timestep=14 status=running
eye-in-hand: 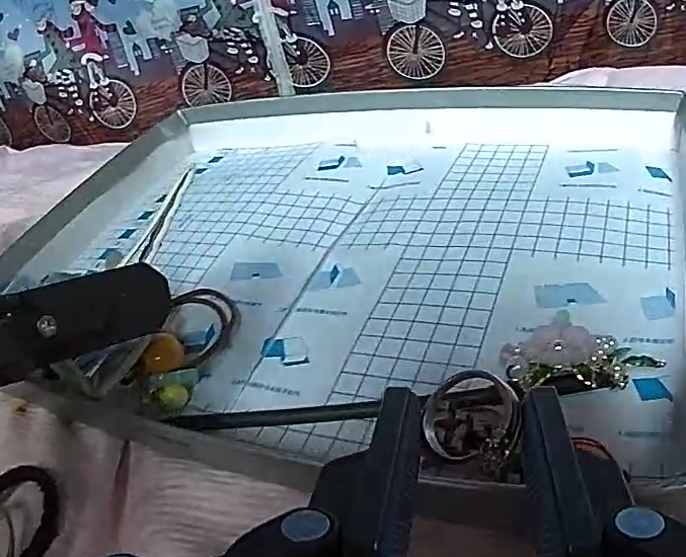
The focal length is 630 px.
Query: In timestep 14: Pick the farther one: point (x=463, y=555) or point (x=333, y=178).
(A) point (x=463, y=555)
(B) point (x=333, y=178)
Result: (B)
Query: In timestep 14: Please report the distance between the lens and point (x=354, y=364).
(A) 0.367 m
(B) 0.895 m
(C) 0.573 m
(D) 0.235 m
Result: (D)
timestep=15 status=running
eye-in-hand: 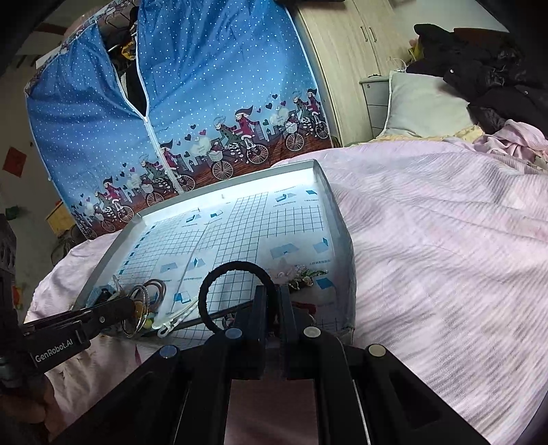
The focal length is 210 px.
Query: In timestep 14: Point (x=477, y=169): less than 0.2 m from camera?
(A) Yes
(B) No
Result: (B)
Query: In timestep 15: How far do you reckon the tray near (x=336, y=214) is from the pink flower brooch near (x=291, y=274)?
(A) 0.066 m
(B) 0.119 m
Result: (A)
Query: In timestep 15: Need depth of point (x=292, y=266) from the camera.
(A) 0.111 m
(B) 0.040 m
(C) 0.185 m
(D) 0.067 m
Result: (C)
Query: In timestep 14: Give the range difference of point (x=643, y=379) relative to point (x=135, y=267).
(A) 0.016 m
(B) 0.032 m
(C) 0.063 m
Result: (B)
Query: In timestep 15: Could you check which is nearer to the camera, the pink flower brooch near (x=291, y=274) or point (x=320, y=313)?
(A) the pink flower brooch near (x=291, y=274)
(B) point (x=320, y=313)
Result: (B)
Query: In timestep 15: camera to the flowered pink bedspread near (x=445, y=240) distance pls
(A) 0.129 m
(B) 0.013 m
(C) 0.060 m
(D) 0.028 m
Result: (A)
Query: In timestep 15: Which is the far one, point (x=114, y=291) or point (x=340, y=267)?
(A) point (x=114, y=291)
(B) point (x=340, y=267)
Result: (A)
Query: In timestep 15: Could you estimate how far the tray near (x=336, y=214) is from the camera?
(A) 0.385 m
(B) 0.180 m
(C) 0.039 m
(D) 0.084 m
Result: (B)
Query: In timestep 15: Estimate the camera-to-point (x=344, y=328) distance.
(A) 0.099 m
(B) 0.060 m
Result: (A)
